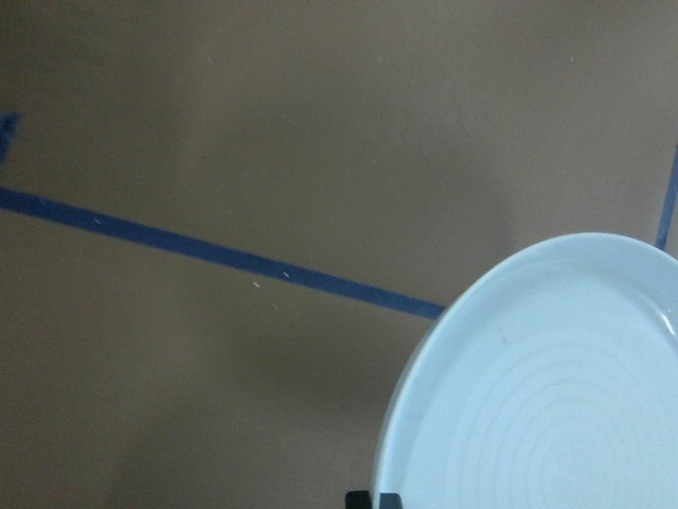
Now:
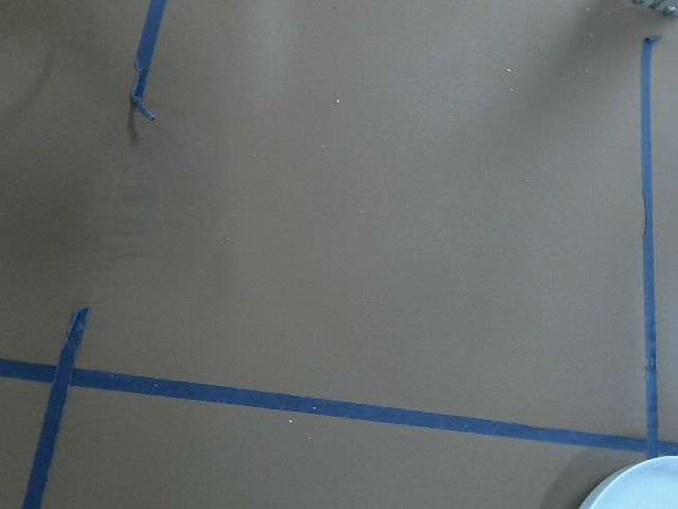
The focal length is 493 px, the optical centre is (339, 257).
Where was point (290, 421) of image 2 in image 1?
[258, 285]
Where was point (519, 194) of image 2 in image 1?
[560, 68]
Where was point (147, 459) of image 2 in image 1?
[81, 304]
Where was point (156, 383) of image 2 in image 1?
[98, 216]
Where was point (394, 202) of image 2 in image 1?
[417, 46]
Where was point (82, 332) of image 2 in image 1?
[4, 137]
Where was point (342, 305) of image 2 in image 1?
[336, 162]
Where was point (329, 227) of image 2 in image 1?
[335, 62]
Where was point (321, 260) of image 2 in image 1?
[319, 101]
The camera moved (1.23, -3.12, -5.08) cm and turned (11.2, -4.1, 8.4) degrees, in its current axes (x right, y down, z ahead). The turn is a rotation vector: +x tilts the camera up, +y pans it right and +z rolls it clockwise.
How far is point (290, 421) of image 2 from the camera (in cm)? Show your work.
Same point in image 1: (258, 285)
Lens distortion: small
With the camera's turn undone = (258, 285) rotated by (-11.2, 4.1, -8.4) degrees = (304, 392)
Parallax in y = 392 - 421 = -29 px
Pixels from centre = 392 - 257 = 135 px
Depth = (focal length · move down - pixels from centre · move ahead) / parallax = (493 · (-3.12) - 135 · (-5.08)) / (-29) = (-1538.16 - (-685.8)) / (-29) = -852.36 / (-29) = 29.4 cm
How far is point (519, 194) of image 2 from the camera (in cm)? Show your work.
Same point in image 1: (560, 68)
Lens distortion: small
With the camera's turn undone = (560, 68) rotated by (-11.2, 4.1, -8.4) degrees = (566, 136)
Parallax in y = 136 - 194 = -58 px
Pixels from centre = 136 - 257 = -121 px
Depth = (focal length · move down - pixels from centre · move ahead) / parallax = (493 · (-3.12) - (-121) · (-5.08)) / (-58) = (-1538.16 - 614.68) / (-58) = -2152.84 / (-58) = 37.1 cm
